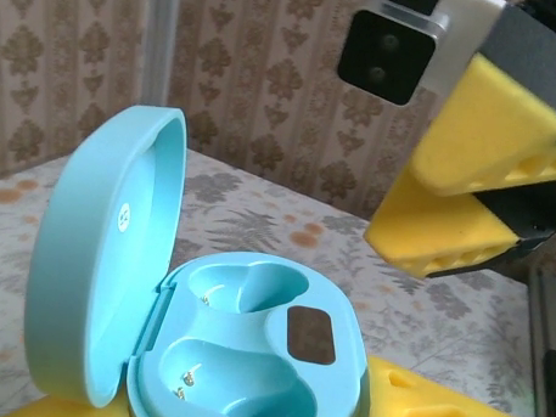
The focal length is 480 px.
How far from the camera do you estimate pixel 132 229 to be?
8.5 centimetres

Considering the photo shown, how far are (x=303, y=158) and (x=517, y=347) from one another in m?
0.444

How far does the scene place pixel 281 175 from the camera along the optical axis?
2.910ft

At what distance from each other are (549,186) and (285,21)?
66.4 cm

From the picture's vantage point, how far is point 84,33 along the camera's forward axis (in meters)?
0.728

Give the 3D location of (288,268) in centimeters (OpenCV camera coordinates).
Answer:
(0.2, 1.3, 10.7)

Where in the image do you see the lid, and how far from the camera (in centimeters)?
[94,263], 5.1 centimeters

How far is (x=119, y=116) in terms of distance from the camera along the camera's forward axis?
7.0 cm

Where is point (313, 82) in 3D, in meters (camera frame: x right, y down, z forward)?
(0.057, -0.210, 0.799)

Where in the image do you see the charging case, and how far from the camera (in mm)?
(234, 372), 77 mm

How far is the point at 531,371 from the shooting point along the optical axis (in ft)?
1.796

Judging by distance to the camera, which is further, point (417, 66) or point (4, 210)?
point (4, 210)

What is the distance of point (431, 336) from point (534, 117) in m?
0.470

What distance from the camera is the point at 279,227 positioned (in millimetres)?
694

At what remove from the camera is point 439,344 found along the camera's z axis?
0.549 meters

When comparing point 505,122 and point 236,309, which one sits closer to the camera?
point 236,309

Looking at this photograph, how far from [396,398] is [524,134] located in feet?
0.303

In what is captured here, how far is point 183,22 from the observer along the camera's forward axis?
0.858m

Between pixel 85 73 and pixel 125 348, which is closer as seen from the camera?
pixel 125 348
